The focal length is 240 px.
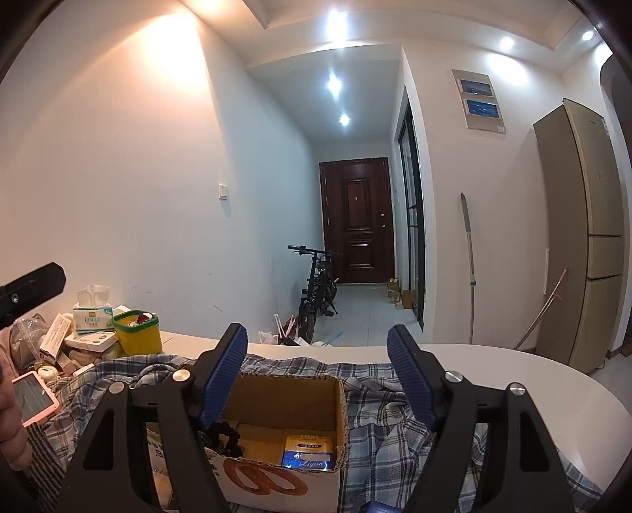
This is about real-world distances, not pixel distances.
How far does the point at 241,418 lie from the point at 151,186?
97.5 centimetres

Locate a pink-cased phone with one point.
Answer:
(34, 395)

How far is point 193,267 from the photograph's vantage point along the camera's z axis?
112.4 cm

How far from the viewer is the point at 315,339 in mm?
2224

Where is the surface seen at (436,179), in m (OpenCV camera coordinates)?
(0.746, -0.516, 1.300)

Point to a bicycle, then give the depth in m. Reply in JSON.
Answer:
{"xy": [316, 292], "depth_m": 2.374}

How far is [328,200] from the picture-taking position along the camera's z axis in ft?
13.608

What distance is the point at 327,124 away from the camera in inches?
117.16

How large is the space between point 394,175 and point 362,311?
2096 mm

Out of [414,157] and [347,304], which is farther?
[347,304]

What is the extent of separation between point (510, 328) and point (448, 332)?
0.519 metres

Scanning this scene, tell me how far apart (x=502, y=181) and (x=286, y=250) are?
2.037 m

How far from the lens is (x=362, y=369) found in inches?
16.55

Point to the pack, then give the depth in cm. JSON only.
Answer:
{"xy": [308, 454], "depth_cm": 19.9}

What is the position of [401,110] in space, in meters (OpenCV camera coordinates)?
(0.875, -1.556, 2.003)

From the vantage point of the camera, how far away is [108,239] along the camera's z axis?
0.632 metres

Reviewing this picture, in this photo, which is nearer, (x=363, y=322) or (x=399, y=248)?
(x=363, y=322)

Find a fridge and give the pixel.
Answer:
[585, 237]

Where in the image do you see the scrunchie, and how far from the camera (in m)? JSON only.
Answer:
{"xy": [225, 436], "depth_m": 0.231}

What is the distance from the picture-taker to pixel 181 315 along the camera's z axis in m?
1.010

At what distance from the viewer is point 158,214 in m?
0.884

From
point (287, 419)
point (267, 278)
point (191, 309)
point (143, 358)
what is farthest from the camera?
point (267, 278)
